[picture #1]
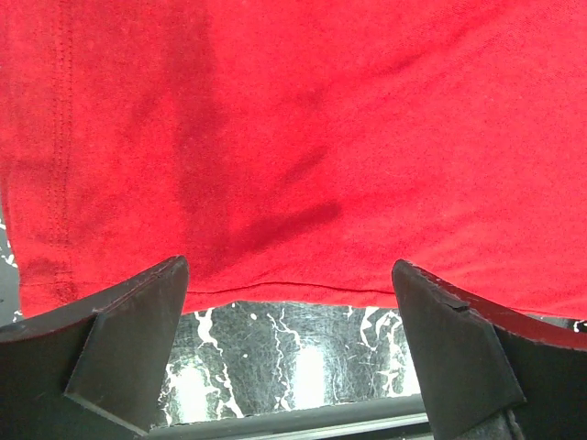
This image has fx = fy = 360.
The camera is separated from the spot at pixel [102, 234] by 19.2 cm.
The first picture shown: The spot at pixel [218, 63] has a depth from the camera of 17.5 cm.
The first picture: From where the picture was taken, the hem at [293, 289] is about 21.7 cm away.
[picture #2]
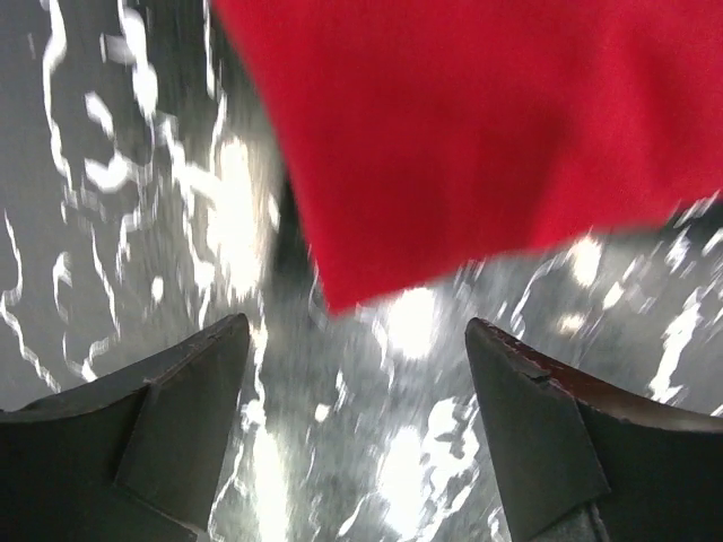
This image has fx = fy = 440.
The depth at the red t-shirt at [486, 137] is 15.3 cm.
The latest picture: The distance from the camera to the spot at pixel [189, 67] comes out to 15.0 cm.
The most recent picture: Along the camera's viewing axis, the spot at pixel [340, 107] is 14.9 cm out.
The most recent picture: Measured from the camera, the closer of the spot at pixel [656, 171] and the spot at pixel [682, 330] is the spot at pixel [656, 171].
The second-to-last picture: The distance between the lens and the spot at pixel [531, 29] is 19.0 cm.
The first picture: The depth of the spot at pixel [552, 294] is 25.0 cm.
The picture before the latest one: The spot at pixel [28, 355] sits 6.1 cm from the camera.
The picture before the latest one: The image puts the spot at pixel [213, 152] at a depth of 18.8 cm.
